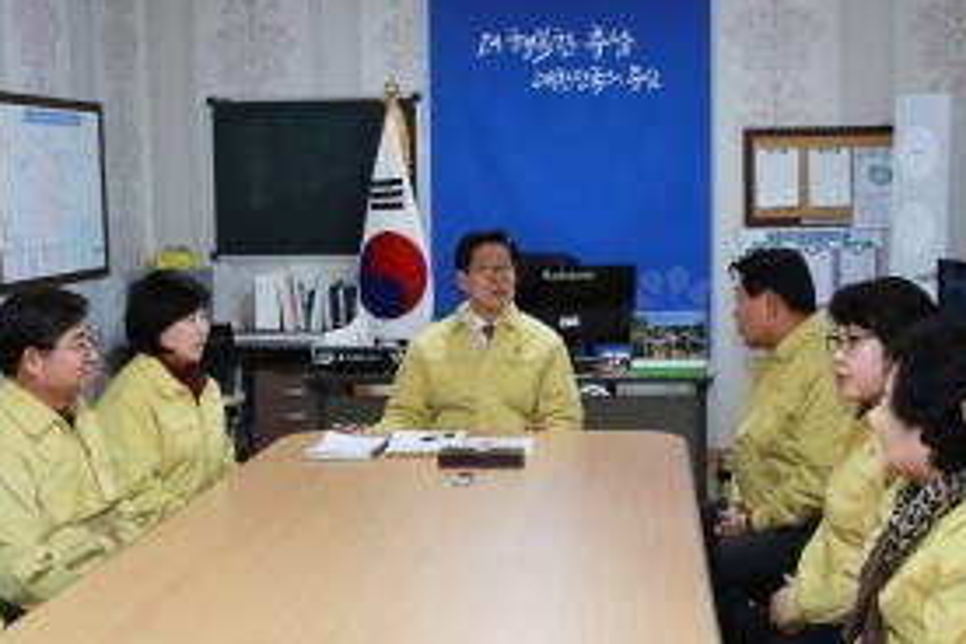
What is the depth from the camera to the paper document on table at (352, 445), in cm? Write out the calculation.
Opposite edges: (306, 449), (385, 449)
True size across the line of sight ≈ 21.8 cm
Apparent size = 385 - 306 = 79 px
Focal length ≈ 1410 px
Depth = focal length · true size / apparent size = 1410 · 21.8 / 79 = 389.1 cm
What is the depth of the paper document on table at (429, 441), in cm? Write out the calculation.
Opposite edges: (387, 442), (464, 443)
True size across the line of sight ≈ 21.6 cm
Apparent size = √((464 - 387)² + (443 - 442)²) = 77 px
Depth = focal length · true size / apparent size = 1410 · 21.6 / 77 = 395.5 cm
